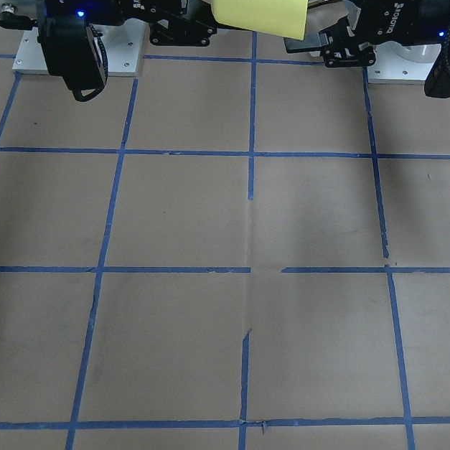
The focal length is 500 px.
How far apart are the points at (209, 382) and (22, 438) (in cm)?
26.8
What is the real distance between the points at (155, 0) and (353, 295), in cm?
56.6
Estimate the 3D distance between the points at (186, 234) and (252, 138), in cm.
23.6
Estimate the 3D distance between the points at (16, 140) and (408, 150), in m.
0.758
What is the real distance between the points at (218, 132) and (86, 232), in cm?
31.0
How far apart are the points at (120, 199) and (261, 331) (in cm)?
35.4
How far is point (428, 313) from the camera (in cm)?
82.9
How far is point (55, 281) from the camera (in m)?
0.829
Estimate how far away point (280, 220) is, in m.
0.899
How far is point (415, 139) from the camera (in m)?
1.006
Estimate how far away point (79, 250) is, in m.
0.855
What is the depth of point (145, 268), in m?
0.841
